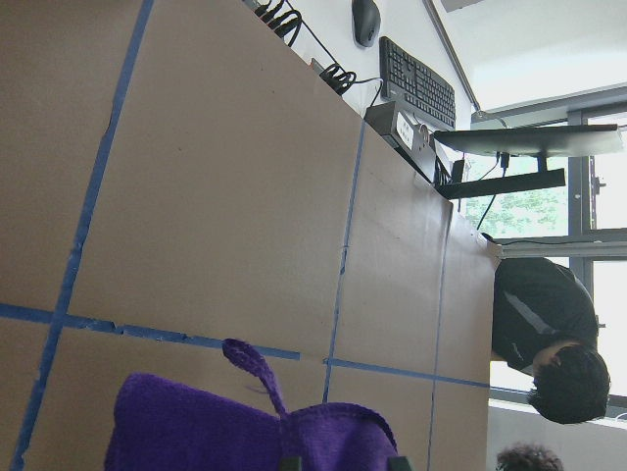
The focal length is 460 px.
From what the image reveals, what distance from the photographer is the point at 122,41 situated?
423mm

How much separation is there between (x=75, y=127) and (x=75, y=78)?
0.136 ft

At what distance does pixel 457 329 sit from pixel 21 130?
981 millimetres

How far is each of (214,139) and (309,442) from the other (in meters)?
0.388

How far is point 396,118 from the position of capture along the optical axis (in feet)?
3.136

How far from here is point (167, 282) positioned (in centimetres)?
45.2

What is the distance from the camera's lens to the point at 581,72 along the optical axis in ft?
7.680

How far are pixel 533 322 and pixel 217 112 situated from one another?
1167 mm

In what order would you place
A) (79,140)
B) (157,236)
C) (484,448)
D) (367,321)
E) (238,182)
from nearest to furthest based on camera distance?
1. (79,140)
2. (157,236)
3. (238,182)
4. (367,321)
5. (484,448)

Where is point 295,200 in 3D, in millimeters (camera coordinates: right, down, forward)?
(-25, -51, 618)

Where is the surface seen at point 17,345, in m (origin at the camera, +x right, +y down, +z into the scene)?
(-0.225, 0.081, 0.343)

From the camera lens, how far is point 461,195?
114.3cm

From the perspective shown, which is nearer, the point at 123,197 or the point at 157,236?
the point at 123,197

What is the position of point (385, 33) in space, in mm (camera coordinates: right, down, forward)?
(167, -475, 1062)

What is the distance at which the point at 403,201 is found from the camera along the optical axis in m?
0.884

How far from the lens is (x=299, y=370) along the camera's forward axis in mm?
610

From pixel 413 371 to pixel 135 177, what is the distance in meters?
0.668

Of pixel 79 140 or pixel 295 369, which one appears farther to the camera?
pixel 295 369

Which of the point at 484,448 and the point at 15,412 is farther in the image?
the point at 484,448

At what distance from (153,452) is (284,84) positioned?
493mm

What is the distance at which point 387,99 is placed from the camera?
1042 mm

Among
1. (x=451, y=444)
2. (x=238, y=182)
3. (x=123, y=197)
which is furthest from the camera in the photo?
(x=451, y=444)

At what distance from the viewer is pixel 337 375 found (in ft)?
2.234
